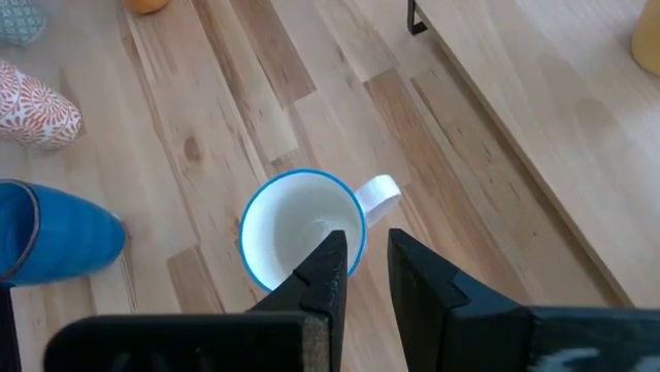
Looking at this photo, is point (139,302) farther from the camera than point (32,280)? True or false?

true

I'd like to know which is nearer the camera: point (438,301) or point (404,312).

point (438,301)

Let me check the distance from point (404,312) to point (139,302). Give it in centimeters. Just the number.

34.5

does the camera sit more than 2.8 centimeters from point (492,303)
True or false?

true

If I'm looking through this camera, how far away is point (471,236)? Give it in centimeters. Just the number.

29.7

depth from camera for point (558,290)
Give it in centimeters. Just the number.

27.5

